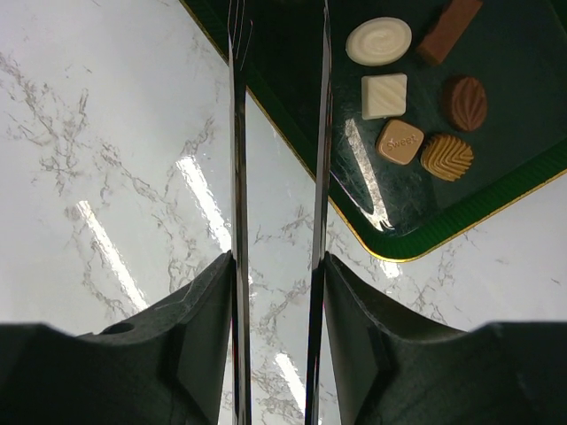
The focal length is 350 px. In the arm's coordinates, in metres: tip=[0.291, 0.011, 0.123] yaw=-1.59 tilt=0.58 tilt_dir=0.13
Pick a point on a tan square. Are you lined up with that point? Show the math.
Tan square: pixel (399, 143)
Going straight down, the gripper lands at: (293, 196)
Error right in the picture ≈ 0.069 m
Error up in the picture ≈ 0.040 m
Picture right, in the arm's axes = (cos(yaw), sin(yaw)) = (cos(-1.59), sin(-1.59)) = (-0.019, -1.000)
Picture up, in the arm's axes = (-sin(yaw), cos(yaw)) = (1.000, -0.019)
Move = error right * picture right + error up * picture up = 0.069 * (-0.019, -1.000) + 0.040 * (1.000, -0.019) = (0.039, -0.070) m
New position = tip + move = (0.291, 0.011) + (0.039, -0.070) = (0.330, -0.059) m
Distance to move = sqrt(0.039^2 + (-0.070)^2) = 0.080 m
Lined up (within 0.02 m)? 0.080 >= 0.02, so no
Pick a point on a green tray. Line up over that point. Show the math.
Green tray: pixel (400, 210)
Going straight down, the gripper lands at: (293, 196)
Error right in the picture ≈ 0.077 m
Error up in the picture ≈ -0.009 m
Picture right, in the arm's axes = (cos(yaw), sin(yaw)) = (cos(-1.59), sin(-1.59)) = (-0.019, -1.000)
Picture up, in the arm's axes = (-sin(yaw), cos(yaw)) = (1.000, -0.019)
Move = error right * picture right + error up * picture up = 0.077 * (-0.019, -1.000) + (-0.009) * (1.000, -0.019) = (-0.010, -0.077) m
New position = tip + move = (0.291, 0.011) + (-0.010, -0.077) = (0.281, -0.066) m
Distance to move = sqrt((-0.010)^2 + (-0.077)^2) = 0.078 m
Already lined up (within 0.02 m)? 0.078 >= 0.02, so no
